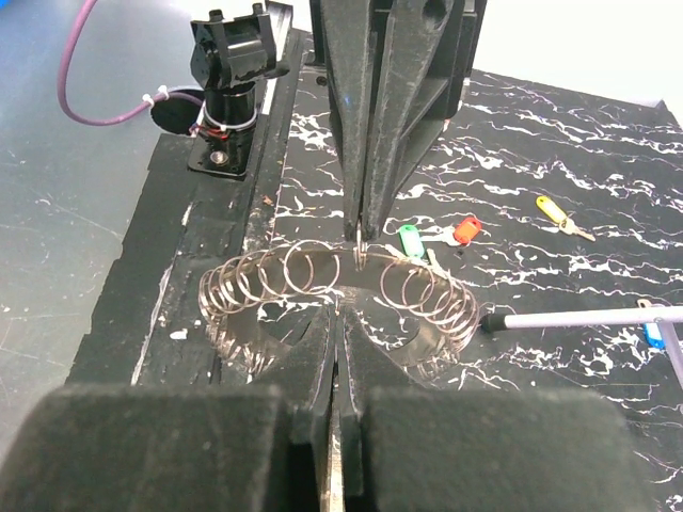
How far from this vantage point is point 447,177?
1.887 ft

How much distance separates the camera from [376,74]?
0.485 ft

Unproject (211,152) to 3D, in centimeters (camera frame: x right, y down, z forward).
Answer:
(-16.0, -13.3, 51.2)

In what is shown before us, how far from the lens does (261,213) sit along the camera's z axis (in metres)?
0.491

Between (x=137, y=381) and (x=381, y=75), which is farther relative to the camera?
(x=137, y=381)

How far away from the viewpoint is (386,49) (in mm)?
141

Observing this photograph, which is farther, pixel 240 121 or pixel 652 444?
pixel 240 121

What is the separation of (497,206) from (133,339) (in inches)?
18.25

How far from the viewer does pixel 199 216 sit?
468 millimetres

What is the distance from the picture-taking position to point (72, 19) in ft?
1.996

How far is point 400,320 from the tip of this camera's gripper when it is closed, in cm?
30.0

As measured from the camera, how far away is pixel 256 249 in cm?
46.5

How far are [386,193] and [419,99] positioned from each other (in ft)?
0.116

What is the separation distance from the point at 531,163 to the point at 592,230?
0.132m

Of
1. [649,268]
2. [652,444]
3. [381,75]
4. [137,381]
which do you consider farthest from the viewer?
[649,268]

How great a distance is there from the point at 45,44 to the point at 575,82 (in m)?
0.888

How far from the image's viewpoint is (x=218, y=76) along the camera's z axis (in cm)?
44.6

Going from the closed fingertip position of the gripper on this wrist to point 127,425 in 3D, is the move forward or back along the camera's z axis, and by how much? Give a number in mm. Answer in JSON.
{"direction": "back", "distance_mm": 118}

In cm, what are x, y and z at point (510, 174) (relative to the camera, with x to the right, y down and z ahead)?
(24.4, -12.4, 60.3)

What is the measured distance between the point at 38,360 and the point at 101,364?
0.052 meters

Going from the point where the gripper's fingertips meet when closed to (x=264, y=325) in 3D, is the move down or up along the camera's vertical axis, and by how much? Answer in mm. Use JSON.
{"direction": "down", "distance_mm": 45}

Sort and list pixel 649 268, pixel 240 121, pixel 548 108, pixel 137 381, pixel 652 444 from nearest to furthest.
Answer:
1. pixel 137 381
2. pixel 652 444
3. pixel 240 121
4. pixel 649 268
5. pixel 548 108

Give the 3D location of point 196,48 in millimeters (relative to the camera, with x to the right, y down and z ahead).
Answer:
(-153, -224, 438)

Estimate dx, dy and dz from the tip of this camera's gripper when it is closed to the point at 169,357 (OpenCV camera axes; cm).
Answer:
(-15.7, 6.9, 23.2)

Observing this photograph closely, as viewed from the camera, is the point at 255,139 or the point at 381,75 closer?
the point at 381,75

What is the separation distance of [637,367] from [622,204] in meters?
0.265

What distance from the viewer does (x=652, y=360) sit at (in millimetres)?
477
